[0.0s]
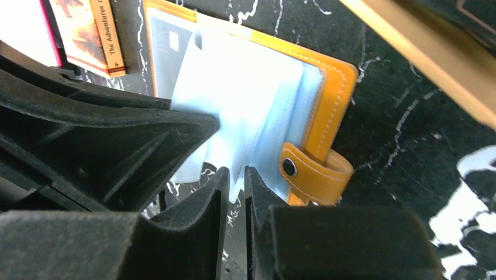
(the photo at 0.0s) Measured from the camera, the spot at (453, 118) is 8.6 centimetres away.
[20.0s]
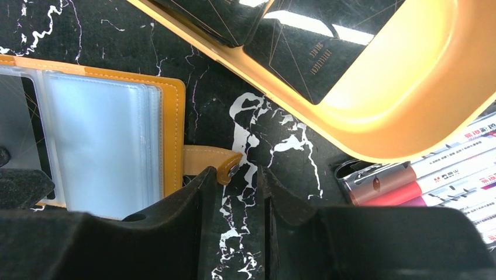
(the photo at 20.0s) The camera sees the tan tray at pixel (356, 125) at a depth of 14.9 centimetres.
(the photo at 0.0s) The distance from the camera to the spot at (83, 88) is 12.5 centimetres.
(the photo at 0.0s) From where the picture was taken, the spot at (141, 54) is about 22.5 centimetres away.
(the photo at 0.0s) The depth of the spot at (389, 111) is 10.0 centimetres.
